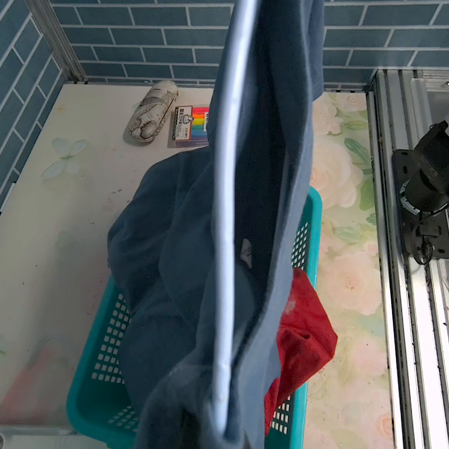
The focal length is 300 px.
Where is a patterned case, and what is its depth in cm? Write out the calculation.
Pixel: (152, 111)
Edges: (135, 139), (173, 81)
Apparent span = sqrt((173 - 135)^2 + (139 - 81)^2) = 69 px
Actual span: about 14.9 cm
Depth = focal length * actual span / apparent span = 300 * 14.9 / 69 = 64.8 cm
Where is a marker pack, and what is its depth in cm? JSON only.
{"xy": [190, 122], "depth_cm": 62.5}
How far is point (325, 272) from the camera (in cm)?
48.2
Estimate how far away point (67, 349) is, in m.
0.463
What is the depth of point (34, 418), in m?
0.427
